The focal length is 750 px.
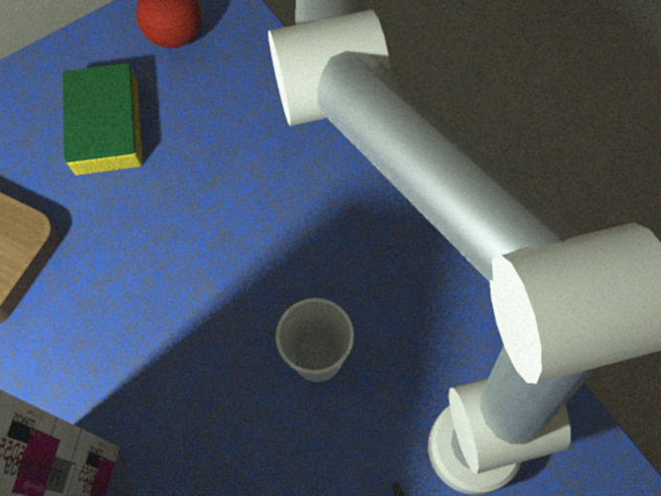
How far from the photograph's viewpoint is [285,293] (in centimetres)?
72.1

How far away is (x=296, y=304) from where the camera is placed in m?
0.64

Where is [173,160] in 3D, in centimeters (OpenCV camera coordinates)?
(-16.2, -9.0, 77.8)

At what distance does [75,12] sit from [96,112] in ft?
2.08

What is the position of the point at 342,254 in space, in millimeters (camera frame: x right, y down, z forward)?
(12, 6, 735)

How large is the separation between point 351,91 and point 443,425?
33.1 cm

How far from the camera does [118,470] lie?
66.2 centimetres

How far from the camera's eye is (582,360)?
31.8cm

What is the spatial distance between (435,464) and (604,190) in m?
1.24

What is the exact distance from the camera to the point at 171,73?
0.82m

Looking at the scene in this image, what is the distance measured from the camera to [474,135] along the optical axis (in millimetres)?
1763

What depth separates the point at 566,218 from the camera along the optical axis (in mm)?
1677

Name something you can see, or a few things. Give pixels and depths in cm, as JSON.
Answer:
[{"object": "sponge", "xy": [101, 119], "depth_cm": 76.0}, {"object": "cup", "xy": [315, 338], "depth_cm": 69.9}]

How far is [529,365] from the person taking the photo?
33.0cm

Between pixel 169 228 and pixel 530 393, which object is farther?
pixel 169 228

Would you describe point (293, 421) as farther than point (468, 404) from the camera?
Yes

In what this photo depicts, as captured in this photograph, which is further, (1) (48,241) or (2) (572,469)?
(1) (48,241)

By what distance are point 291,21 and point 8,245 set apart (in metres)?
1.31
